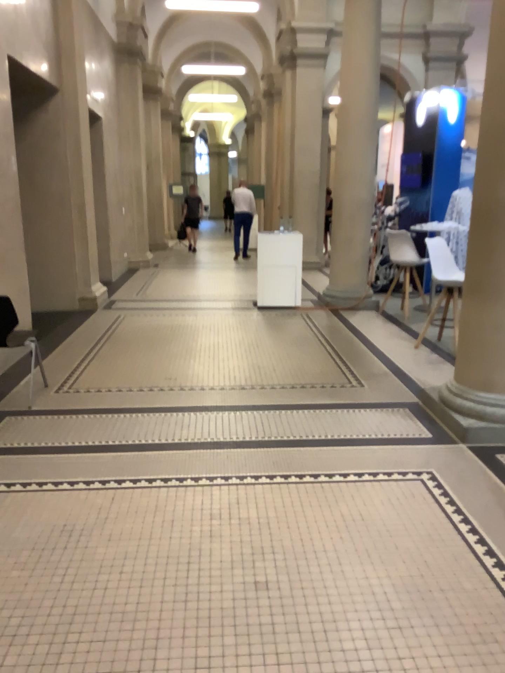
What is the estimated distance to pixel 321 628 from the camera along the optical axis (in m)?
1.92

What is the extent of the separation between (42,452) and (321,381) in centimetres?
212

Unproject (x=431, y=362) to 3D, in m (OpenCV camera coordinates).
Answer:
(1.53, 0.29, 4.71)

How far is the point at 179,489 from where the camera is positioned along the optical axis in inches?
110

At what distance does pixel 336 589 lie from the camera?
6.88 feet

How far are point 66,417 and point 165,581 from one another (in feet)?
5.89

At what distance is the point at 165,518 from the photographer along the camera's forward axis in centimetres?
254

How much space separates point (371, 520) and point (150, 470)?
3.88ft

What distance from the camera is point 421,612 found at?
6.50 feet

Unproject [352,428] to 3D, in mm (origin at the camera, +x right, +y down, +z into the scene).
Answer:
(638, 628, 3506)

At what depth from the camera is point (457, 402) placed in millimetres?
3490

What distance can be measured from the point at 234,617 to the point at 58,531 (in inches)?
36.7

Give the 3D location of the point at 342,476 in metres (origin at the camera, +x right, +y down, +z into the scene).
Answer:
(0.48, 0.78, 2.94)

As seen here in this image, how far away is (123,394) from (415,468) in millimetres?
2111

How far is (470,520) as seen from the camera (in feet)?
8.23

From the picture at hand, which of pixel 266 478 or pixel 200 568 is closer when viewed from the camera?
pixel 200 568

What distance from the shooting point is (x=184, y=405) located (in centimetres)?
386

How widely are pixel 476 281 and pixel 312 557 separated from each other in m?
1.96

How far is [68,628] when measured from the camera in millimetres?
1905
